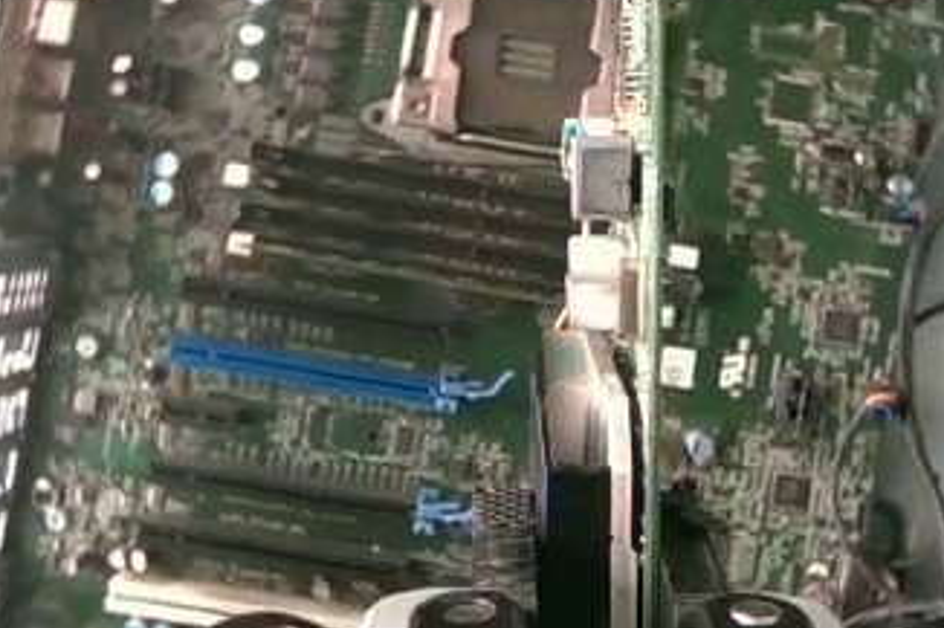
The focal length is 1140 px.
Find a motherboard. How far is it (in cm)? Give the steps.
Position in the image: (319, 108)
Edge pixels: (18, 205), (919, 205)
Size in the image = 919 - 18 = 901 px
Real size ~ 30.2 cm
Depth = focal length * real size / size in the image = 1140 * 30.2 / 901 = 38.2 cm
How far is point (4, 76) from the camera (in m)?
0.358
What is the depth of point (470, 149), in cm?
38.7
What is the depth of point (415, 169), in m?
0.386
